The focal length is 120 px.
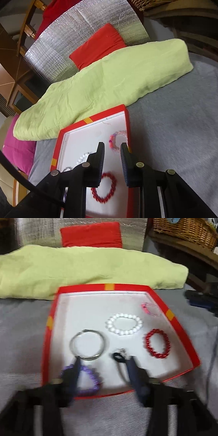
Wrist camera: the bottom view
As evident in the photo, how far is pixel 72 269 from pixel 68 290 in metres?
0.058

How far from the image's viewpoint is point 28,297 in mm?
261

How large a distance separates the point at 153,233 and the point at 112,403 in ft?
3.337

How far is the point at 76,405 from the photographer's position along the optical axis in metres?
0.138

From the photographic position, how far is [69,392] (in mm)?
72

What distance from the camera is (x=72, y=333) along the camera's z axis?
0.220 meters

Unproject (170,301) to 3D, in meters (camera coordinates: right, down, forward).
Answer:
(0.208, -0.086, 0.354)

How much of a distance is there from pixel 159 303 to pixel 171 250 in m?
0.900

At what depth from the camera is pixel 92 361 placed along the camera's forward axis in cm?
18.6

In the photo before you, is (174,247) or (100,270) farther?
(174,247)

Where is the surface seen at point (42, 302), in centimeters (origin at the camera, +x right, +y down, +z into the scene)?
(-18.2, -6.9, 28.4)

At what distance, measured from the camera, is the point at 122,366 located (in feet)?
0.603

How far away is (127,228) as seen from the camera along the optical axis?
648 millimetres

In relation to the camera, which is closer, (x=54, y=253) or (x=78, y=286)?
(x=78, y=286)

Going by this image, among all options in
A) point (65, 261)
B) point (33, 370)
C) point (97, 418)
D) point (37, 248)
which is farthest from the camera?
point (37, 248)

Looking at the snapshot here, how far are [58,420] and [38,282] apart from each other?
0.993 feet

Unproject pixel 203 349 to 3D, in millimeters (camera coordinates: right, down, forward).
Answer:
(239, 55, 225)

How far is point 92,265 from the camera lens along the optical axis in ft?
0.999

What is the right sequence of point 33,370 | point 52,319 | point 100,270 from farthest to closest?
1. point 100,270
2. point 52,319
3. point 33,370

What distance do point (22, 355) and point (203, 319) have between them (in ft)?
1.699

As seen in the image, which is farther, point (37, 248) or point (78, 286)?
point (37, 248)

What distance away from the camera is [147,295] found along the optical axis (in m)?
0.334

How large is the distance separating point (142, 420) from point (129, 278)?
0.360 m
